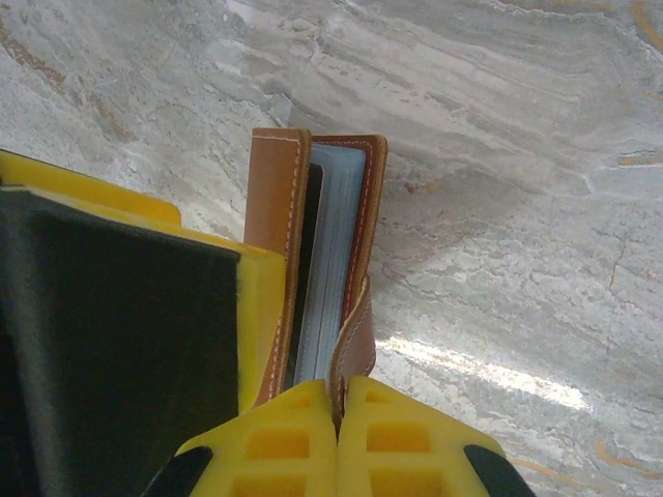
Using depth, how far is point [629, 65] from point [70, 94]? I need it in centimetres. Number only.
24.9

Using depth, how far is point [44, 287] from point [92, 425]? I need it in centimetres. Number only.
2.4

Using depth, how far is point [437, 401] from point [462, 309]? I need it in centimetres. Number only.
4.4

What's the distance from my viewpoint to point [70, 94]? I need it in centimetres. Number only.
21.0

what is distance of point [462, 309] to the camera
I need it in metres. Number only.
0.166

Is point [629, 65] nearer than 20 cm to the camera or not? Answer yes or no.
Yes

